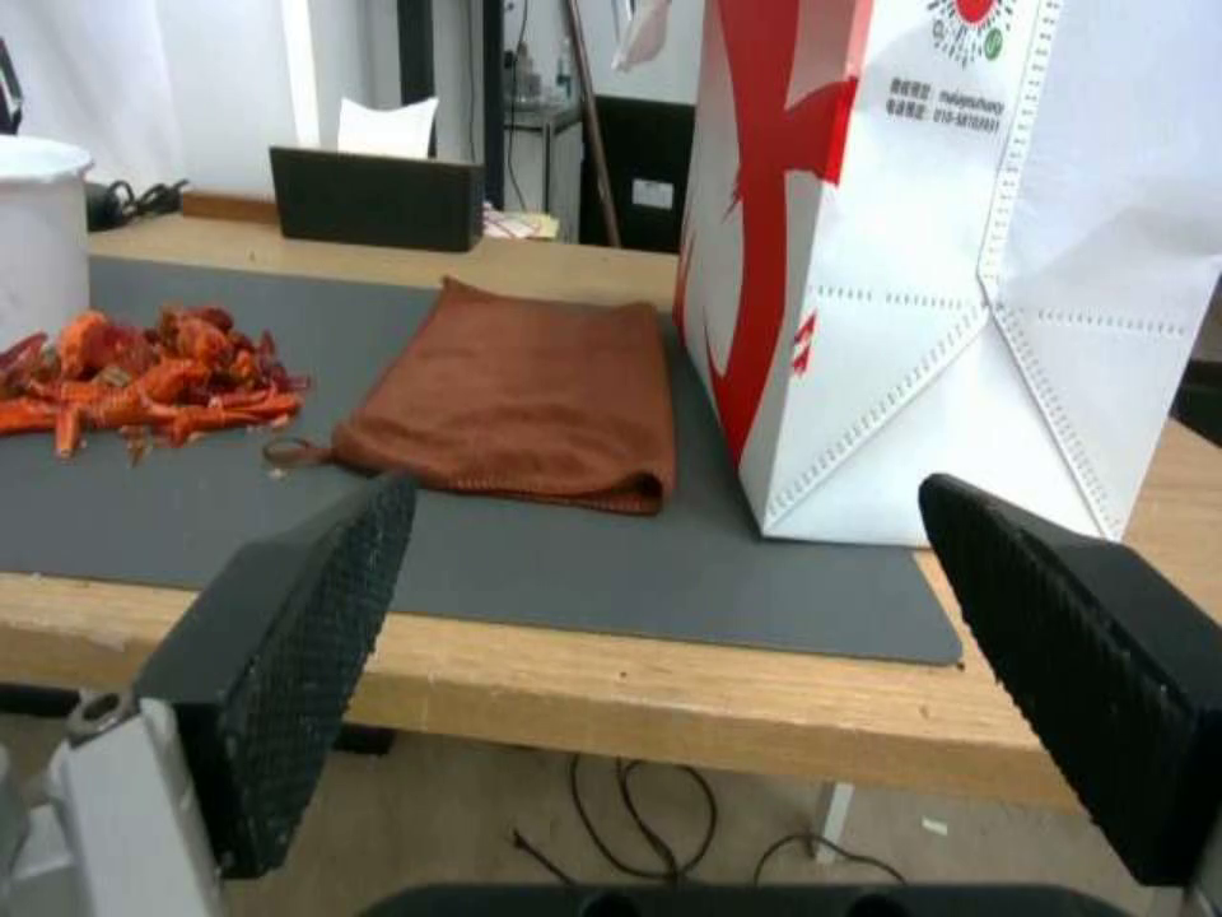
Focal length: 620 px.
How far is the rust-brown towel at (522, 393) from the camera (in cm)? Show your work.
Physical size ≈ 20.4 cm
Edges: (383, 375), (671, 413)
Size in pixels = √((671 - 383)² + (413 - 375)²) = 290 px
Depth = focal length × physical size / size in pixels = 620 × 20.4 / 290 = 43.6 cm
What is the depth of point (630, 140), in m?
2.75
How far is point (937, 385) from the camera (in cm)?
30.4
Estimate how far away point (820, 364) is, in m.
0.29
